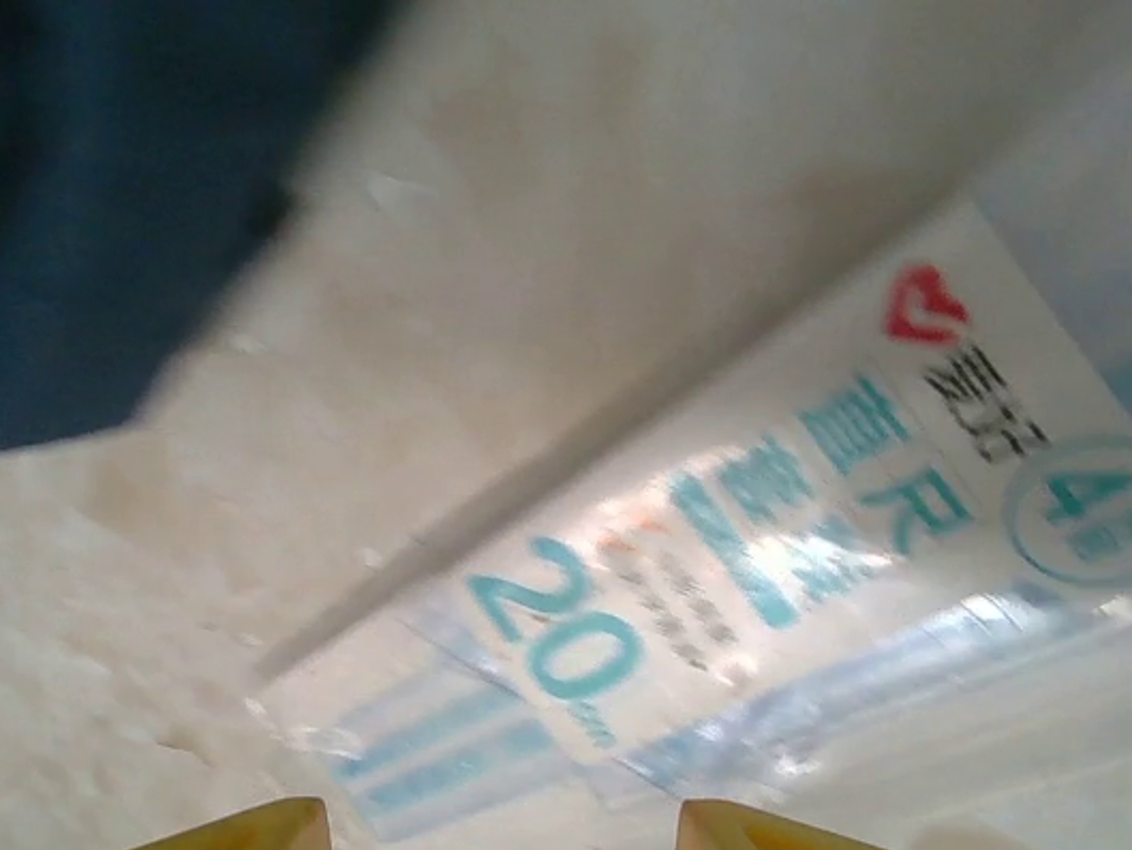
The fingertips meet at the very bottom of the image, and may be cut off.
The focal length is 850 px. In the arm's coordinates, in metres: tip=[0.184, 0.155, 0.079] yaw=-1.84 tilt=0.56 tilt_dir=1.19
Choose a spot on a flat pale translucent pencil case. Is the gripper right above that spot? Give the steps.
Flat pale translucent pencil case: pixel (756, 598)
Going straight down, the gripper lands at: (715, 589)
Gap right in the image ≈ 0.007 m
Gap up in the image ≈ 0.000 m
Image right, in the arm's axes = (cos(yaw), sin(yaw)) = (cos(-1.84), sin(-1.84)) = (-0.266, -0.964)
Image up, in the arm's axes = (-sin(yaw), cos(yaw)) = (0.964, -0.266)
Move = gap right * image right + gap up * image up = 0.007 * (-0.266, -0.964) + 0.000 * (0.964, -0.266) = (-0.002, -0.007) m
Target = tip + move = (0.184, 0.155) + (-0.002, -0.007) = (0.182, 0.148) m
Distance to move = sqrt((-0.002)^2 + (-0.007)^2) = 0.007 m
Lined up (within 0.02 m)? 0.007 < 0.02, so yes
